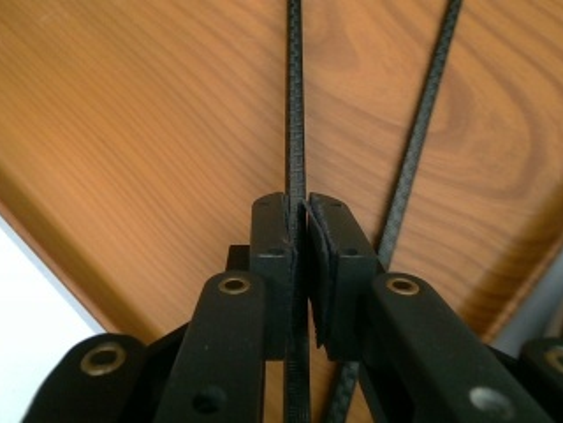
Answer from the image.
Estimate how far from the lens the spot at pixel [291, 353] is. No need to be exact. The camera is 9 centimeters from the spot at pixel [291, 353].
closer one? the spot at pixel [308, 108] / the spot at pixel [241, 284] The spot at pixel [241, 284], by the look of it.
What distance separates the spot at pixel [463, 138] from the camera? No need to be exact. Close to 14 centimeters.
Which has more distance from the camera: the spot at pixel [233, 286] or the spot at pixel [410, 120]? I think the spot at pixel [410, 120].
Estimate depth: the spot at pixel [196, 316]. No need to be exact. That's 6 centimeters.
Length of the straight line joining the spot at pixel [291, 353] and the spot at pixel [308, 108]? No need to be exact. Estimated: 8 centimeters.
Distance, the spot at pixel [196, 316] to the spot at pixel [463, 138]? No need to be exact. They're about 11 centimeters apart.
